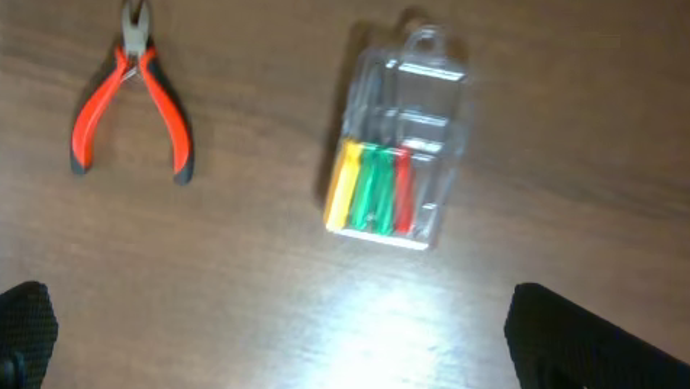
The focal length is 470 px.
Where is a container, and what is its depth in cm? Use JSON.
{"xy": [403, 134], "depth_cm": 28.4}
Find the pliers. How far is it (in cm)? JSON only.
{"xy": [135, 54], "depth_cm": 27.6}
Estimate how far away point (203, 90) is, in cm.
28.8
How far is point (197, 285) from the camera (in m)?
0.315
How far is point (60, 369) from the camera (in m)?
0.331
